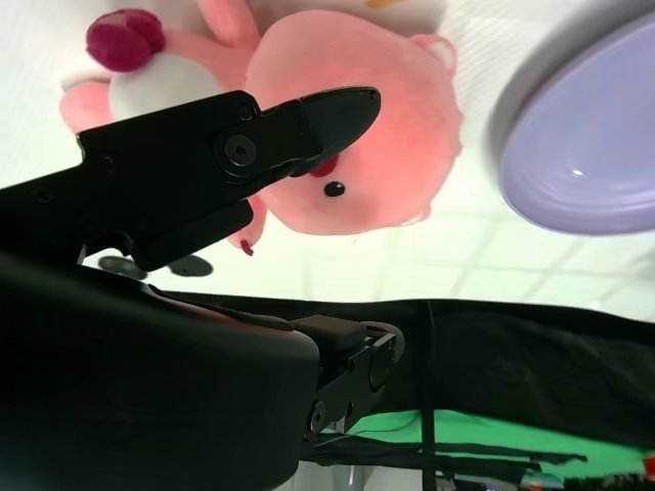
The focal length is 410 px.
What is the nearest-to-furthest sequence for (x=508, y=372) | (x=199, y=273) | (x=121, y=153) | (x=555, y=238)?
1. (x=121, y=153)
2. (x=555, y=238)
3. (x=199, y=273)
4. (x=508, y=372)

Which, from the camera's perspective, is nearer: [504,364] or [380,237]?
[380,237]

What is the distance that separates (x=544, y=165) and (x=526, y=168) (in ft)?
0.049

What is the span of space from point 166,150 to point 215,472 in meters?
0.059

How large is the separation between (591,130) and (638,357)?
779mm

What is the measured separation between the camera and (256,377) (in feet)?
0.235

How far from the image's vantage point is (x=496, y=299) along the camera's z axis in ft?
1.731

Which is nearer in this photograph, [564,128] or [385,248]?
[564,128]

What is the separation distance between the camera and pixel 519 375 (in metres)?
0.794

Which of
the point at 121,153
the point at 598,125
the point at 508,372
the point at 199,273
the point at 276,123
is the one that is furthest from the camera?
the point at 508,372

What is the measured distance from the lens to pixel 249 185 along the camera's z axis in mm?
91

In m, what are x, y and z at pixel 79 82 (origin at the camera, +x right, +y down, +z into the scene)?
(-0.172, -0.114, 0.273)

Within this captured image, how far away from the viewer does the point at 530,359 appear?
0.811 meters

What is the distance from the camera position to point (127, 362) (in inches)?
2.25

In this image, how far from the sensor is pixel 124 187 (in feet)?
0.243

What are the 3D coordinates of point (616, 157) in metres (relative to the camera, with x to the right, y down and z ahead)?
(0.213, -0.068, 0.298)

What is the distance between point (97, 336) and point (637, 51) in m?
0.298

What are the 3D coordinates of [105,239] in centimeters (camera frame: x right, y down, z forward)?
(-4.1, -0.2, 7.3)

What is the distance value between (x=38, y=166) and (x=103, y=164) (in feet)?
1.158

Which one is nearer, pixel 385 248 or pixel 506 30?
pixel 506 30

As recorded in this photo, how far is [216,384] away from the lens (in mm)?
66

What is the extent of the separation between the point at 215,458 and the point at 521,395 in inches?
33.11

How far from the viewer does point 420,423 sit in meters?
0.810
